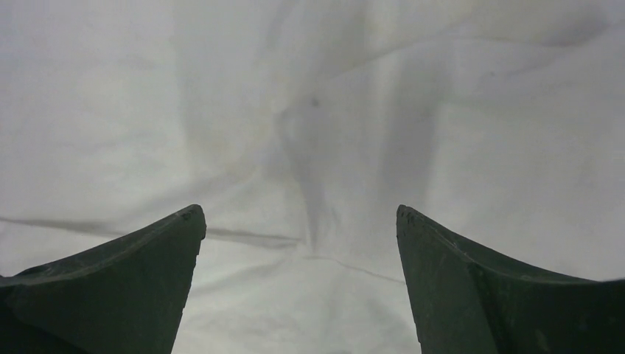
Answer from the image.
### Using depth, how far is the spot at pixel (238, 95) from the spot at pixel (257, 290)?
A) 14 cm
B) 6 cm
A

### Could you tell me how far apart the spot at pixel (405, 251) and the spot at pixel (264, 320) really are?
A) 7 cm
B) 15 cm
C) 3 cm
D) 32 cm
B

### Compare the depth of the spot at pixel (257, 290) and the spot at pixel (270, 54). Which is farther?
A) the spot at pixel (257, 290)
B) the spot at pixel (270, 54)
A

